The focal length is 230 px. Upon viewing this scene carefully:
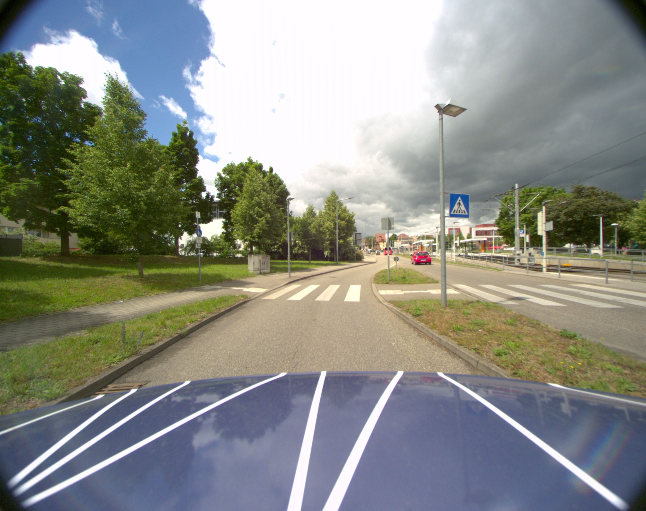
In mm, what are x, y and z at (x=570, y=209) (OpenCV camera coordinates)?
(31687, -6279, 29194)

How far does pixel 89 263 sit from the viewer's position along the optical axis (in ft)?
49.8

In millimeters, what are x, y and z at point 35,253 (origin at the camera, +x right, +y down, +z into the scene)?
(-26762, -379, 20988)

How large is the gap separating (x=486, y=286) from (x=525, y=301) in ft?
10.5

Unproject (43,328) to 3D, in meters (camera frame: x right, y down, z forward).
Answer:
(-6.39, 1.60, 5.16)

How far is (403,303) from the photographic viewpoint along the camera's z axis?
7.32 m

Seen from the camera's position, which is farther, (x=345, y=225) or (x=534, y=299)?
(x=345, y=225)

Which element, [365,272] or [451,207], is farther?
[365,272]

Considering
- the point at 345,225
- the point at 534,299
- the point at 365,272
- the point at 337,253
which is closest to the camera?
the point at 534,299

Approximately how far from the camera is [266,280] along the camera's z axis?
1358cm

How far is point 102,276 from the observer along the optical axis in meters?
11.1

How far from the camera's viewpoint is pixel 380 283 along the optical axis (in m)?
11.4

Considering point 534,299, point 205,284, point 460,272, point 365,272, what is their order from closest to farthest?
1. point 534,299
2. point 205,284
3. point 460,272
4. point 365,272

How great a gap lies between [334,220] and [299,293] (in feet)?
73.4

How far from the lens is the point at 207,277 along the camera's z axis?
12652 mm

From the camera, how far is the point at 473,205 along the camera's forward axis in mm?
5547

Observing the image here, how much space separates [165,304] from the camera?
7.62m

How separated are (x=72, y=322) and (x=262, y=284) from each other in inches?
287

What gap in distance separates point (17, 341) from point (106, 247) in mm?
27312

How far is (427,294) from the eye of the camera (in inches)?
344

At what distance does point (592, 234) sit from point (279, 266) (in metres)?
39.2

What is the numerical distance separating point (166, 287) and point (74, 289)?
266 centimetres
